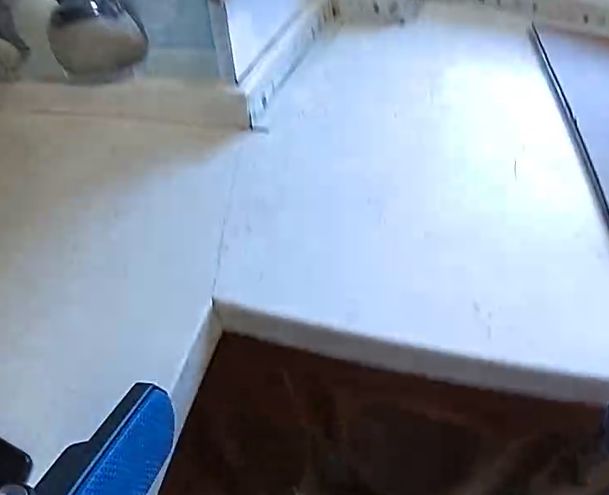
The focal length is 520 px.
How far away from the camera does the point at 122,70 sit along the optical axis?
1.507ft

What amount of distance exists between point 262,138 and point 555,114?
287 mm

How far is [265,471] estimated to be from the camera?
67.3 centimetres

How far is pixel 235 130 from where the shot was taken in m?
0.47

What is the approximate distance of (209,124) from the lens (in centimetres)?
47.8

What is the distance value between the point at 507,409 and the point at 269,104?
0.35 metres

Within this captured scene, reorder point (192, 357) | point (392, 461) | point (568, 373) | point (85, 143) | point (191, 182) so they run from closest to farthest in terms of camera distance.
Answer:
point (568, 373), point (192, 357), point (191, 182), point (85, 143), point (392, 461)

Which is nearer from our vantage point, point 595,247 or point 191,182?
point 595,247

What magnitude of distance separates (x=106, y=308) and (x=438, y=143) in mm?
306

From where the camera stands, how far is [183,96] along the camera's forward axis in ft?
1.52

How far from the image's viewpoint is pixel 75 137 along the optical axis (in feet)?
1.61

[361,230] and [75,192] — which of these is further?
[75,192]

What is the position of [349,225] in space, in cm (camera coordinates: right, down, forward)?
(3.3, -1.6, 38.4)

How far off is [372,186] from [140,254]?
190 millimetres

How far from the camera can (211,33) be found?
1.360 ft

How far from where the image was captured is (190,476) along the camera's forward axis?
41.9 centimetres

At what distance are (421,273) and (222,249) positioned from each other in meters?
0.14

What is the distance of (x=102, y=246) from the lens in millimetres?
394

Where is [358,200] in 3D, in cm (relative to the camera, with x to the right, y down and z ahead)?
(4.2, -3.6, 39.9)

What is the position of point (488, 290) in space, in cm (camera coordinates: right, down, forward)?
(12.4, 3.0, 33.5)

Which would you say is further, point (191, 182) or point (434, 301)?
point (191, 182)

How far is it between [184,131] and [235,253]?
0.548ft

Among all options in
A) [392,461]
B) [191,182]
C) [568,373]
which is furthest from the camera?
[392,461]
